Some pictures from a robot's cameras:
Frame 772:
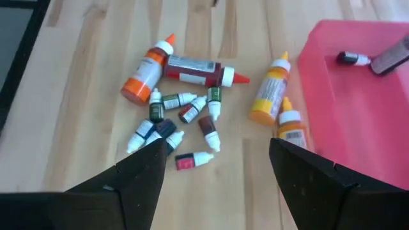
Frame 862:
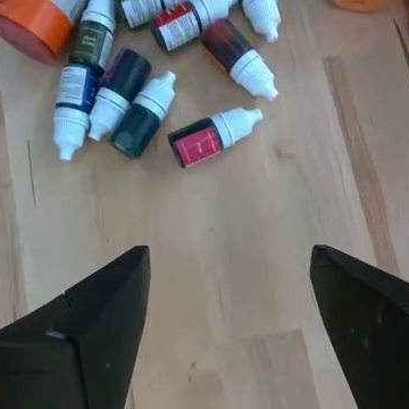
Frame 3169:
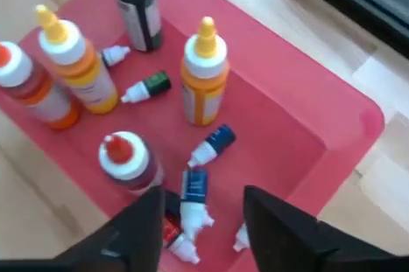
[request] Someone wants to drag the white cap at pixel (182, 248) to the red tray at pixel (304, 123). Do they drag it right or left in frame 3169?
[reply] right
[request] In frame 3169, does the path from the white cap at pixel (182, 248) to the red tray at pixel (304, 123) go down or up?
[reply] up
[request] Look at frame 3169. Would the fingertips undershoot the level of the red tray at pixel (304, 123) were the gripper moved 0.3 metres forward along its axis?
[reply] no
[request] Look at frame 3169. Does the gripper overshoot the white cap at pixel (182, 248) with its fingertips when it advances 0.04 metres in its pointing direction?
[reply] no
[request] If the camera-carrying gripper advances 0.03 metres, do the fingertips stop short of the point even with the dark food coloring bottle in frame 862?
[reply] yes
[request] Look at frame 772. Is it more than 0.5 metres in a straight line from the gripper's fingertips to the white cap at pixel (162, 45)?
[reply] no
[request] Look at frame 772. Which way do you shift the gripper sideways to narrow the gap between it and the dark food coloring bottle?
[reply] left
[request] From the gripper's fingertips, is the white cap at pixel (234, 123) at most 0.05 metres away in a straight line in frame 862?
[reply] no
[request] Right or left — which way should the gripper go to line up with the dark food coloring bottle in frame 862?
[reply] left
